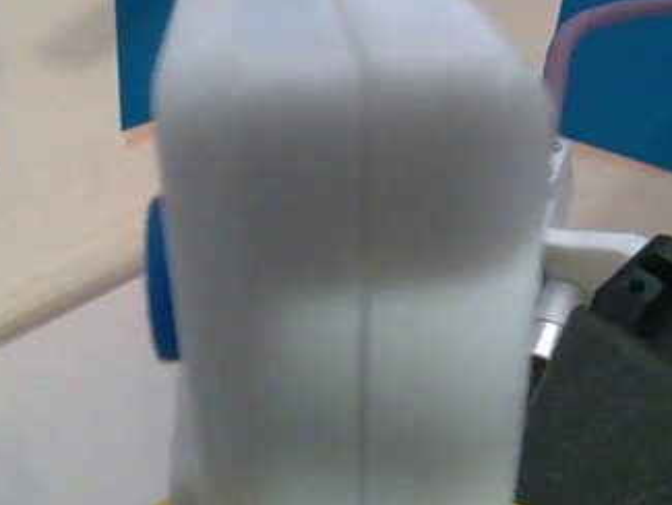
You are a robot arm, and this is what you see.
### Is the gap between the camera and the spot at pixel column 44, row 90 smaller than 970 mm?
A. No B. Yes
B. Yes

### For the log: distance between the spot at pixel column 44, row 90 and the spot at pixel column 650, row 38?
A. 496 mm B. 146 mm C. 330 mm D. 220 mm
A. 496 mm

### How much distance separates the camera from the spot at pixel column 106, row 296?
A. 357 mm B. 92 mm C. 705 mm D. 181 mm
C. 705 mm

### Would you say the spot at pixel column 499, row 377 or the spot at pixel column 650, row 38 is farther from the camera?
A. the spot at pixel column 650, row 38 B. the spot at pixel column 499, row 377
A. the spot at pixel column 650, row 38

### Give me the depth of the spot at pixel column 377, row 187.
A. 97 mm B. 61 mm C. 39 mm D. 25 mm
C. 39 mm

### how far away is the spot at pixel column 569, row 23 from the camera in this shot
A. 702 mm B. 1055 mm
A. 702 mm

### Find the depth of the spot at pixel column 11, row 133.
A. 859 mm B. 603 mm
B. 603 mm

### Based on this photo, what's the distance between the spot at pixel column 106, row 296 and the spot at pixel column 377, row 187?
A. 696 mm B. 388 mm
A. 696 mm

